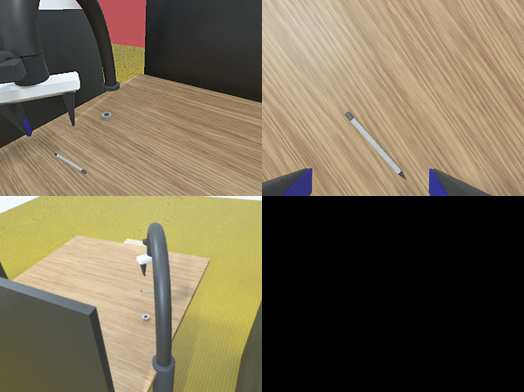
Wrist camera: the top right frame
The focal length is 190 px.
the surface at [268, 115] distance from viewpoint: 10.2 inches
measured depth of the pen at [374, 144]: 9.8 inches
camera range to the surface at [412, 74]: 10.2 inches
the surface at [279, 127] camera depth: 10.2 inches
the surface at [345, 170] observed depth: 10.1 inches
